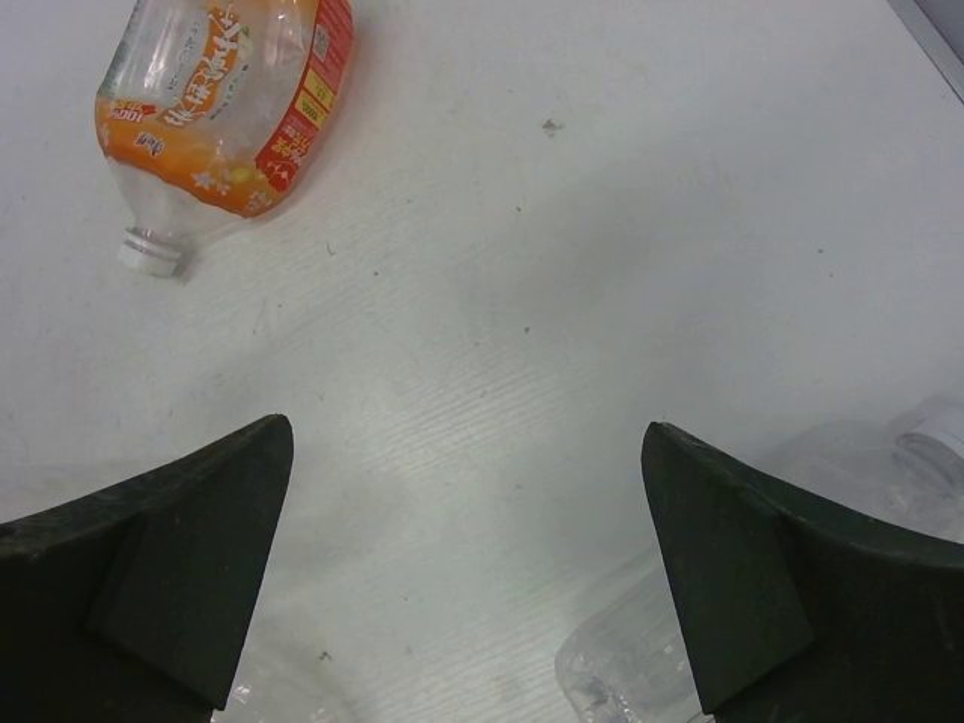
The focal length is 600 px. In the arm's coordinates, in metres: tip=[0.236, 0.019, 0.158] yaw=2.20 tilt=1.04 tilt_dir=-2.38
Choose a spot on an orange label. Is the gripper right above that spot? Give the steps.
Orange label: at (219, 59)
Where the gripper would land: (536, 444)
Error right in the image: about -0.165 m
Error up in the image: about 0.204 m
Image right, in the arm's axes = (cos(yaw), sin(yaw)) = (cos(2.20), sin(2.20)) = (-0.589, 0.808)
Image up, in the arm's axes = (-sin(yaw), cos(yaw)) = (-0.808, -0.589)
Move = error right * image right + error up * image up = -0.165 * (-0.589, 0.808) + 0.204 * (-0.808, -0.589) = (-0.068, -0.253) m
New position = tip + move = (0.236, 0.019) + (-0.068, -0.253) = (0.168, -0.234) m
Length of the move = sqrt((-0.068)^2 + (-0.253)^2) = 0.262 m
Lined up (within 0.02 m)? 0.262 >= 0.02, so no
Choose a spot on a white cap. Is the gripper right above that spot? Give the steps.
White cap: at (155, 259)
Where the gripper would land: (536, 444)
Error right in the image: about -0.214 m
Error up in the image: about 0.102 m
Image right, in the arm's axes = (cos(yaw), sin(yaw)) = (cos(2.20), sin(2.20)) = (-0.589, 0.808)
Image up, in the arm's axes = (-sin(yaw), cos(yaw)) = (-0.808, -0.589)
Move = error right * image right + error up * image up = -0.214 * (-0.589, 0.808) + 0.102 * (-0.808, -0.589) = (0.044, -0.233) m
New position = tip + move = (0.236, 0.019) + (0.044, -0.233) = (0.280, -0.214) m
Length of the move = sqrt(0.044^2 + (-0.233)^2) = 0.237 m
Lined up (within 0.02 m)? 0.237 >= 0.02, so no
